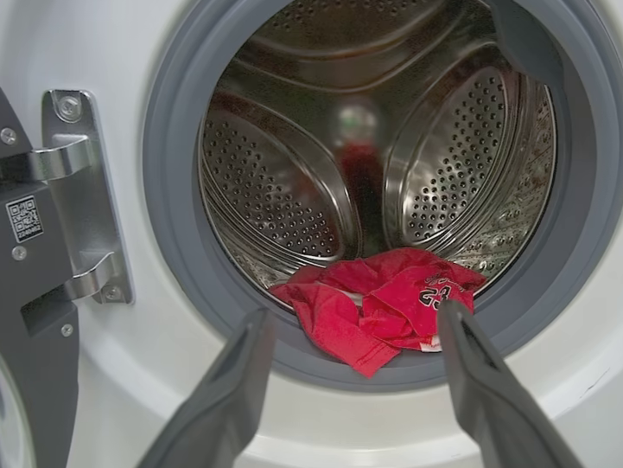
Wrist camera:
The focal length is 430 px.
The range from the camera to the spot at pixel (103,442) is 344 millimeters.
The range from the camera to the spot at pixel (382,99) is 555 millimeters.
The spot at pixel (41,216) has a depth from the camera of 231 millimeters.
